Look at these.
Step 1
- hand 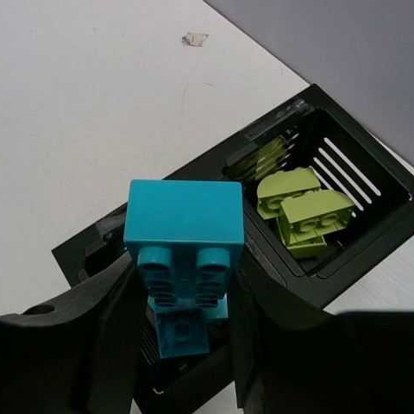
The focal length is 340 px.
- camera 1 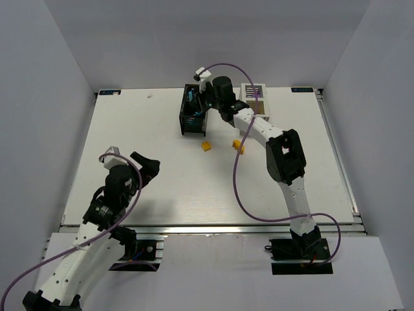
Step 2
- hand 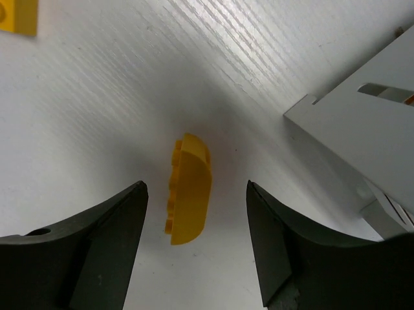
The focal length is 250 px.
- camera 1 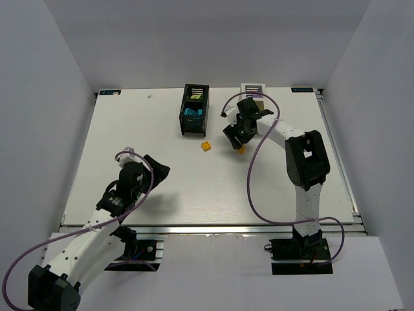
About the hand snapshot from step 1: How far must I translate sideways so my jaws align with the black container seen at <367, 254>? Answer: 9.1 centimeters to the right
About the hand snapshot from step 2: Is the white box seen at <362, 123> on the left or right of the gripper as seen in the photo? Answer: right
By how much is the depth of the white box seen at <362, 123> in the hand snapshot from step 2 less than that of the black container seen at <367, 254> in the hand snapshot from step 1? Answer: 7.3 centimeters
